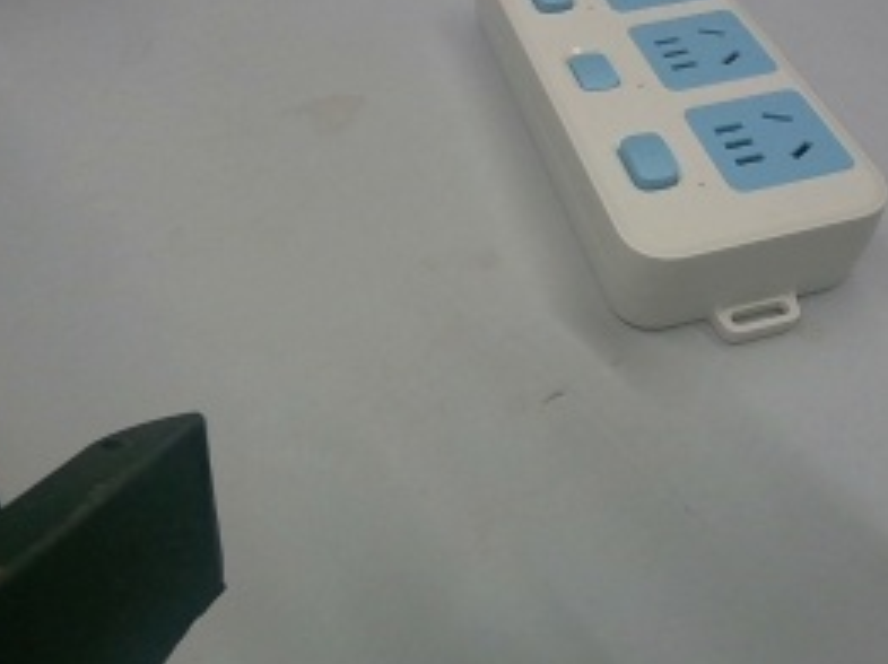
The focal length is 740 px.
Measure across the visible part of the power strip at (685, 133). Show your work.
Physical size ≈ 7.2 cm
Edges: (561, 191), (801, 80)
Apparent size = √((801 − 561)² + (191 − 80)²) = 264 px
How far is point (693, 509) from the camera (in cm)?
16.6
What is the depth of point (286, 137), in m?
0.242
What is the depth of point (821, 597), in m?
0.154
